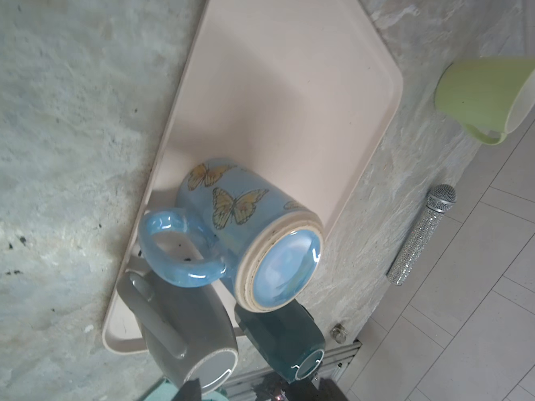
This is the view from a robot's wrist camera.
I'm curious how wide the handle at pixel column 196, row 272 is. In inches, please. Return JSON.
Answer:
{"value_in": 2.0}
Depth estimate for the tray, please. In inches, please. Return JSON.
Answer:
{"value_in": 10.3}
